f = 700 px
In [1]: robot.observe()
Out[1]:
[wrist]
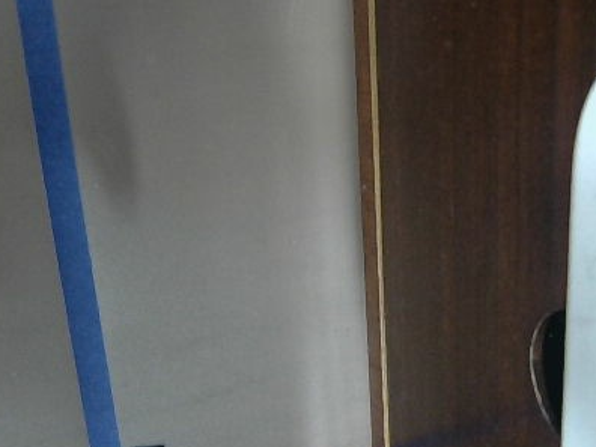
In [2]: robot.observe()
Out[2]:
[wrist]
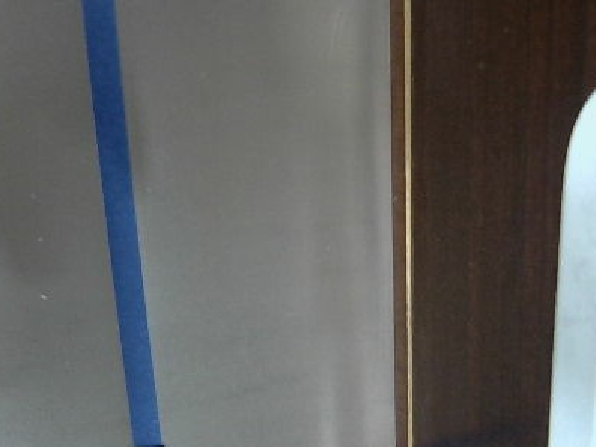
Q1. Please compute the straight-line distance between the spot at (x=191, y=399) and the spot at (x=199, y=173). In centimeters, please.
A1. 8.6 centimetres

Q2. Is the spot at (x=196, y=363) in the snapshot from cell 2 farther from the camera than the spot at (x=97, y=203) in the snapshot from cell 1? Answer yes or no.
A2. Yes

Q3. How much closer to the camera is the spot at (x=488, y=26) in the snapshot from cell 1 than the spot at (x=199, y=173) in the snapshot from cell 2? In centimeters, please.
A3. 5.9 centimetres

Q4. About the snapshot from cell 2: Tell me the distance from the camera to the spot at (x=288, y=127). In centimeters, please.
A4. 25.7 centimetres

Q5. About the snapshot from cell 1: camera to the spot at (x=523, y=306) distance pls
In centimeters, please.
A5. 20.4 centimetres

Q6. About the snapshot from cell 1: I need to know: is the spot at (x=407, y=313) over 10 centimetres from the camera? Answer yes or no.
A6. Yes

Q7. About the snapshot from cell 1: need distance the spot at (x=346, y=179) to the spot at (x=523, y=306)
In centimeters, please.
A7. 8.6 centimetres

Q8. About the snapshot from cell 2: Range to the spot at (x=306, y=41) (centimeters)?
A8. 25.2 centimetres

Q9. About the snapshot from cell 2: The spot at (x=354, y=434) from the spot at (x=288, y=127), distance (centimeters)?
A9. 13.4 centimetres

